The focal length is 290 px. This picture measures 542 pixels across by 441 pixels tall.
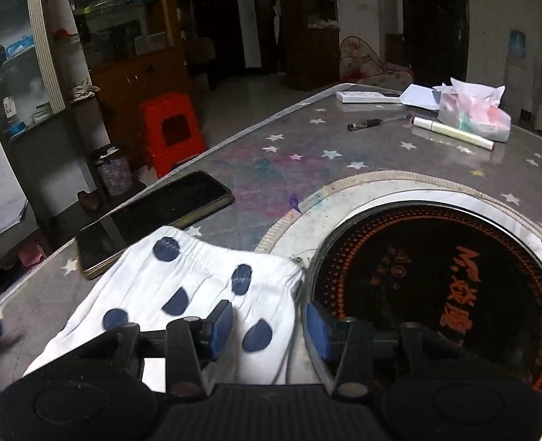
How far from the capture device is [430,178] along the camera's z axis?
0.946ft

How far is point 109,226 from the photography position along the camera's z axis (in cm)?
25.4

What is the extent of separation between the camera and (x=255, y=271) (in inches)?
6.71

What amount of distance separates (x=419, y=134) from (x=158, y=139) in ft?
5.008

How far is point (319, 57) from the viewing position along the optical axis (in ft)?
10.542

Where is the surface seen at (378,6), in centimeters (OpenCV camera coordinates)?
(138.0, -278.3, 271.6)

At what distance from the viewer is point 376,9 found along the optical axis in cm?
273.9

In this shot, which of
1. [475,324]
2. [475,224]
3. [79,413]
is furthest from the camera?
[475,224]

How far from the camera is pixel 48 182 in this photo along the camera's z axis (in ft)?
4.330

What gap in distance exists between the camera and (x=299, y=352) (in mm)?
153

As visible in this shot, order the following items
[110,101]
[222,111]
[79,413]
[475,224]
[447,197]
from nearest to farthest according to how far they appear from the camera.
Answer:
1. [79,413]
2. [475,224]
3. [447,197]
4. [110,101]
5. [222,111]

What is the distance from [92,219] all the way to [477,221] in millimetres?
1630

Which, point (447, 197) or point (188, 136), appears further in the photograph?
point (188, 136)

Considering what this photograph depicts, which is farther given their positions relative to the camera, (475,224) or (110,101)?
(110,101)

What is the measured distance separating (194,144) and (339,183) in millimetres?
1625

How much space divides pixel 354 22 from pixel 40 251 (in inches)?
160.22

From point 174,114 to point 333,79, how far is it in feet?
8.917

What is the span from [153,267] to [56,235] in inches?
60.82

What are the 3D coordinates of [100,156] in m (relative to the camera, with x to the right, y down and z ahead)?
(-0.991, -0.389, 1.419)

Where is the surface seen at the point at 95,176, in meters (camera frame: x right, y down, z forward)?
(-0.977, -0.257, 1.362)

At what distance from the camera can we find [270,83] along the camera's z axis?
12.089 feet

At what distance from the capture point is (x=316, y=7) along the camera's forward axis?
2.845 m

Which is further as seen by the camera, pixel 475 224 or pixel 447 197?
pixel 447 197
